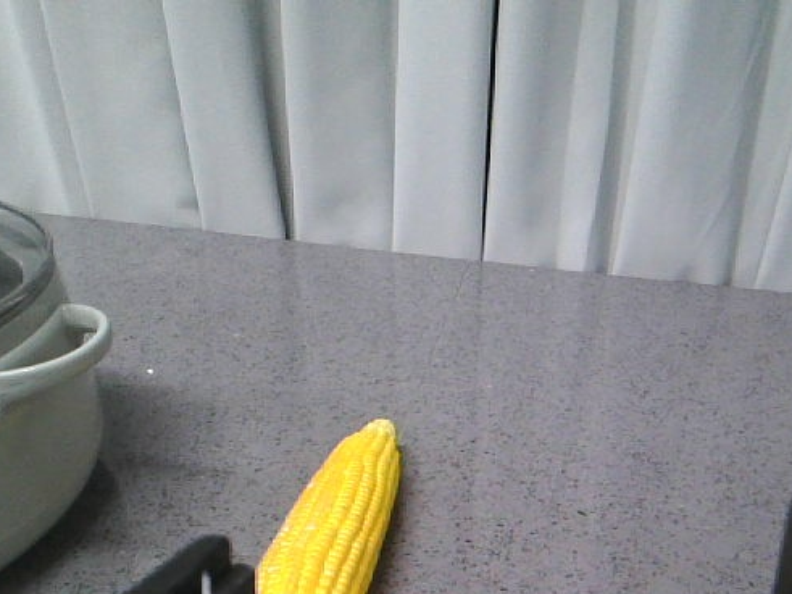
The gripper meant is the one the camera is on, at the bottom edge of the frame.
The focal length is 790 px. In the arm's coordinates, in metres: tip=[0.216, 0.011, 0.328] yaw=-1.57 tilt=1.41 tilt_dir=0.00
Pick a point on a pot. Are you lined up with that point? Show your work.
Pot: at (45, 343)
Spot straight below the gripper: below the picture
Gap right in the picture ≈ -0.212 m
Gap up in the picture ≈ 0.243 m
Picture right, in the arm's axes = (cos(yaw), sin(yaw)) = (cos(-1.57), sin(-1.57)) = (0.001, -1.000)
Picture up, in the arm's axes = (-sin(yaw), cos(yaw)) = (1.000, 0.001)
Move = gap right × picture right + gap up × picture up = -0.212 × (0.001, -1.000) + 0.243 × (1.000, 0.001) = (0.243, 0.212) m
Goal = tip + move = (0.216, 0.011) + (0.243, 0.212) = (0.459, 0.223) m
Distance to move = √(0.243² + 0.212²) = 0.322 m
Lined up (within 0.02 m)? 0.322 ≥ 0.02, so no
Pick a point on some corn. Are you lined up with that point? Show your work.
Corn: at (315, 568)
Spot straight below the gripper: below the picture
Gap right in the picture ≈ -0.081 m
Gap up in the picture ≈ 0.180 m
Picture right, in the arm's axes = (cos(yaw), sin(yaw)) = (cos(-1.57), sin(-1.57)) = (0.001, -1.000)
Picture up, in the arm's axes = (-sin(yaw), cos(yaw)) = (1.000, 0.001)
Move = gap right × picture right + gap up × picture up = -0.081 × (0.001, -1.000) + 0.180 × (1.000, 0.001) = (0.180, 0.081) m
Goal = tip + move = (0.216, 0.011) + (0.180, 0.081) = (0.396, 0.092) m
Distance to move = √(0.180² + 0.081²) = 0.197 m
Lined up (within 0.02 m)? 0.197 ≥ 0.02, so no
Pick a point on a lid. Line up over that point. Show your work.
Lid: at (18, 246)
Spot straight below the gripper: below the picture
Gap right in the picture ≈ -0.253 m
Gap up in the picture ≈ 0.309 m
Picture right, in the arm's axes = (cos(yaw), sin(yaw)) = (cos(-1.57), sin(-1.57)) = (0.001, -1.000)
Picture up, in the arm's axes = (-sin(yaw), cos(yaw)) = (1.000, 0.001)
Move = gap right × picture right + gap up × picture up = -0.253 × (0.001, -1.000) + 0.309 × (1.000, 0.001) = (0.309, 0.253) m
Goal = tip + move = (0.216, 0.011) + (0.309, 0.253) = (0.525, 0.264) m
Distance to move = √(0.309² + 0.253²) = 0.399 m
Already lined up (within 0.02 m)? 0.399 ≥ 0.02, so no
